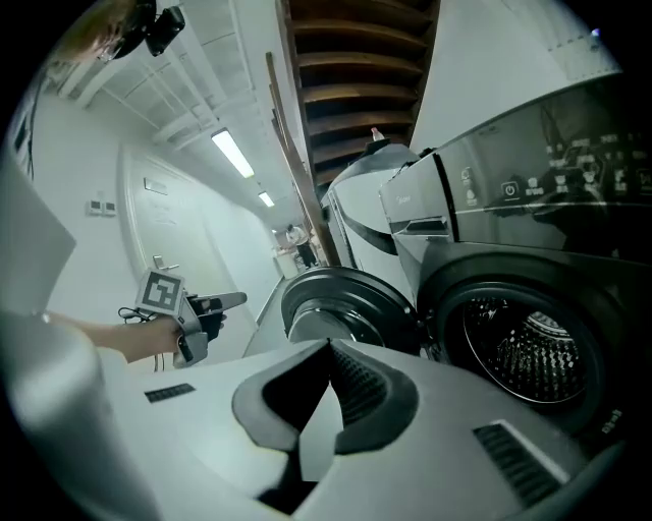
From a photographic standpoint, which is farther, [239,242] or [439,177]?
[239,242]

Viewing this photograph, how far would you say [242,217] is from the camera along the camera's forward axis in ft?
10.618

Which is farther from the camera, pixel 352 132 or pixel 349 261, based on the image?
pixel 352 132

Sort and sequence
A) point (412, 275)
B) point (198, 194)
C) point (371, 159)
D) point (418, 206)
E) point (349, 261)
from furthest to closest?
1. point (198, 194)
2. point (349, 261)
3. point (371, 159)
4. point (412, 275)
5. point (418, 206)

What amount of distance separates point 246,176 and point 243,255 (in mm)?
1451

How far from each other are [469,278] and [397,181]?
8.71 inches

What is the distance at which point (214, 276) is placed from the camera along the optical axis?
1571 millimetres

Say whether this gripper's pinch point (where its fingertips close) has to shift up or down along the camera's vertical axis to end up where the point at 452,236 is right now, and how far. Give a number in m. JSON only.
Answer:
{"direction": "up", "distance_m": 0.093}

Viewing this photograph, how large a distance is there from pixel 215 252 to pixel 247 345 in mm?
1243

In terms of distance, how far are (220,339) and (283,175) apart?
3.743 meters

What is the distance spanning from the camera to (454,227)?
184mm

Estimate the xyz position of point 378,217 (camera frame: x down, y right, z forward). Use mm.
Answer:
(-208, 229, 666)

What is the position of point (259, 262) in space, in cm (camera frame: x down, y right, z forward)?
(-2.2, -153.3, 328.7)

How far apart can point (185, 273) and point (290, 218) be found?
158.45 inches

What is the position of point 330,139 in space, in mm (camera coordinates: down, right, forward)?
(-1228, 27, 1301)

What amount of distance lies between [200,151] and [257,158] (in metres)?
1.081

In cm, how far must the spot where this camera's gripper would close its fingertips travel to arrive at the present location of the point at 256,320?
242.6

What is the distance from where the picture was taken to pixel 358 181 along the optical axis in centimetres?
66.5

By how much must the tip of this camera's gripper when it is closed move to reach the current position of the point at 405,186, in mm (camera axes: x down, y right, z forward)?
(-197, 154, 150)

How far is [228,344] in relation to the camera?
1334 mm

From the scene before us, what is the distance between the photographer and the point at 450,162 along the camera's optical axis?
0.147 metres

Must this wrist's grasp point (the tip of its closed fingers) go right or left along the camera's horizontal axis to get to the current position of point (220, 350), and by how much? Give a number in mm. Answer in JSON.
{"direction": "left", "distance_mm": 1013}

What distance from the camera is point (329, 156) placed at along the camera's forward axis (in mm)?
1382

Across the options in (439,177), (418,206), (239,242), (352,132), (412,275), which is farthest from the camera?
(239,242)

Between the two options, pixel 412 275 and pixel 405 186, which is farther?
pixel 412 275

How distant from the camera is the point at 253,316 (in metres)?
2.059

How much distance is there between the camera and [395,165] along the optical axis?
61.0 cm
